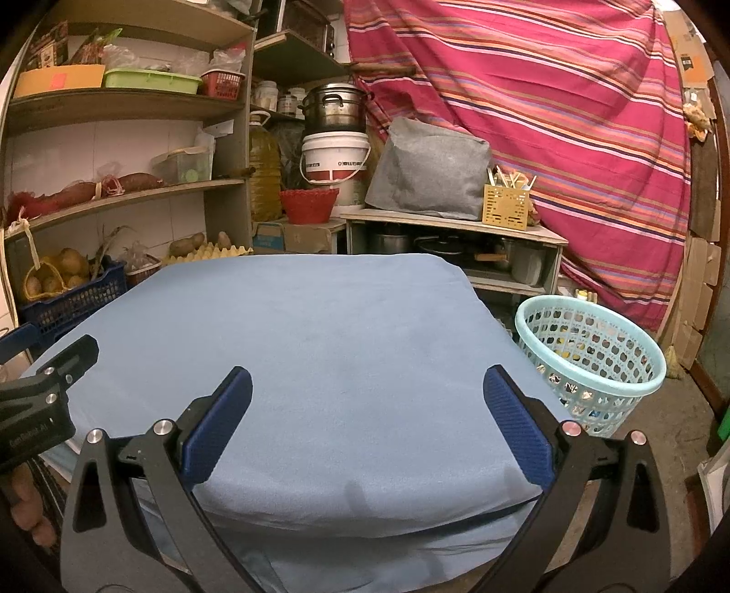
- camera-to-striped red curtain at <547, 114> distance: 85.1 cm
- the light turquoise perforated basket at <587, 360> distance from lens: 37.9 cm
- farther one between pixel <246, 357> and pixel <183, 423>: pixel <246, 357>
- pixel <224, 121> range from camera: 84.2 cm
